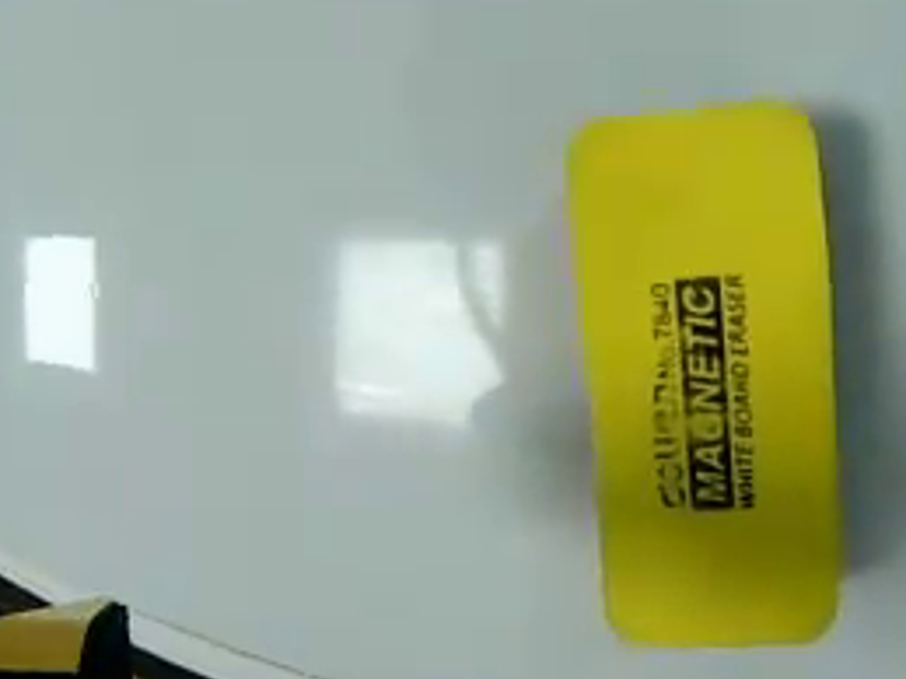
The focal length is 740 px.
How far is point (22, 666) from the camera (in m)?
0.062
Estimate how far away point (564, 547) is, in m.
0.175
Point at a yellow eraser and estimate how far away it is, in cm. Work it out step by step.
Position in the image: (694, 211)
Edge pixels: (588, 389), (829, 367)
Size in pixels = √((829 - 588)² + (389 - 367)²) = 242 px
Physical size ≈ 4.7 cm
Distance = focal length × physical size / size in pixels = 740 × 4.7 / 242 = 14.4 cm
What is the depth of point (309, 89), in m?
0.186
